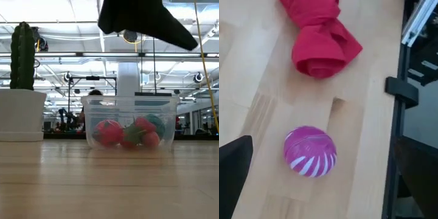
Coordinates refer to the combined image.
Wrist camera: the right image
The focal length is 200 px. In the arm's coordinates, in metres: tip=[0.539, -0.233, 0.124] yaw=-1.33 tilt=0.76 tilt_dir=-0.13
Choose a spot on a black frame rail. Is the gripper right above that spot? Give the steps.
Black frame rail: pixel (396, 122)
Going straight down, the gripper lands at: (289, 160)
Offset right in the picture ≈ 0.159 m
Offset up in the picture ≈ 0.059 m
Picture right, in the arm's axes = (cos(yaw), sin(yaw)) = (cos(-1.33), sin(-1.33)) = (0.238, -0.971)
Picture up, in the arm's axes = (-sin(yaw), cos(yaw)) = (0.971, 0.238)
Move = offset right × picture right + offset up × picture up = 0.159 × (0.238, -0.971) + 0.059 × (0.971, 0.238) = (0.095, -0.140) m
Goal = tip + move = (0.539, -0.233) + (0.095, -0.140) = (0.634, -0.373) m
Distance to move = √(0.095² + (-0.140)²) = 0.169 m
Lined up (within 0.02 m)? 0.169 ≥ 0.02, so no
